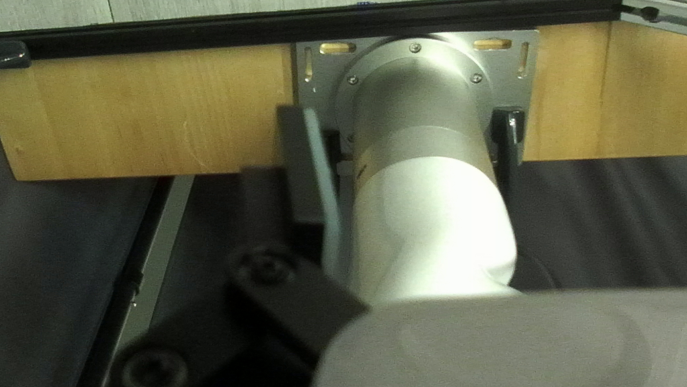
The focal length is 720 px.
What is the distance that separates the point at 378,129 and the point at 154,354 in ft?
1.32

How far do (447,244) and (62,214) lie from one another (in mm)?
508

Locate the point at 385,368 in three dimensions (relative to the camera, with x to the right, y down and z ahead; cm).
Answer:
(0.4, 1.8, 7.8)

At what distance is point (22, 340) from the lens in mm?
639

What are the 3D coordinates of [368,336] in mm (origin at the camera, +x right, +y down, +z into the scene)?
(2, 16, 82)

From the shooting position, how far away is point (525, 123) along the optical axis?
2.035ft

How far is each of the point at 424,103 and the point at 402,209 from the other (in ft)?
0.37

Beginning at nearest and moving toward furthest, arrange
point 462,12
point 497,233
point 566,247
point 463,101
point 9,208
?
point 497,233 < point 463,101 < point 462,12 < point 9,208 < point 566,247

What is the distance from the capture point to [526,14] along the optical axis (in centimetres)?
55.5

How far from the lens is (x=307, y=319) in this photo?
3.89 inches

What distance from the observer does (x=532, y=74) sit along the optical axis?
589 millimetres

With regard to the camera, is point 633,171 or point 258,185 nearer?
point 258,185

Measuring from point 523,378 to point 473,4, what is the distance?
0.51 meters

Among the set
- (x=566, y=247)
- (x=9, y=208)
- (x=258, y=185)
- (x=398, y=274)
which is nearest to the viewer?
(x=258, y=185)

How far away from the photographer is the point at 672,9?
0.52 meters

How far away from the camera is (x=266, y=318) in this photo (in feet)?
0.33

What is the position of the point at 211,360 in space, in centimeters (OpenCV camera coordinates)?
(-1.8, 2.3, 9.9)

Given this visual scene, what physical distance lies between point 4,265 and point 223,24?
307 millimetres

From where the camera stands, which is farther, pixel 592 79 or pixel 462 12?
pixel 592 79

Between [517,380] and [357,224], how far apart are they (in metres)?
0.36

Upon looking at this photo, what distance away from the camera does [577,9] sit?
1.807 feet

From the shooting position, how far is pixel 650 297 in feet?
0.29
